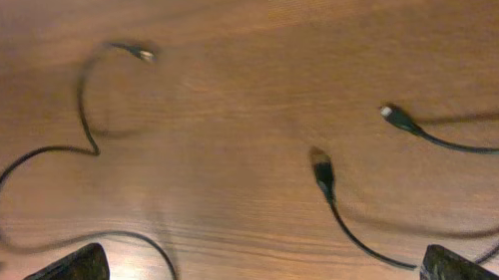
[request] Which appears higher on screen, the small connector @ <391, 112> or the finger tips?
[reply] The small connector @ <391, 112>
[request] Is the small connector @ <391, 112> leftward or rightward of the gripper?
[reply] Right
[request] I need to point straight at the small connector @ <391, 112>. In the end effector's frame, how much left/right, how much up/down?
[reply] Right 5.1 inches, down 1.6 inches
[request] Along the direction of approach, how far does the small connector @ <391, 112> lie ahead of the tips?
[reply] 9.9 inches
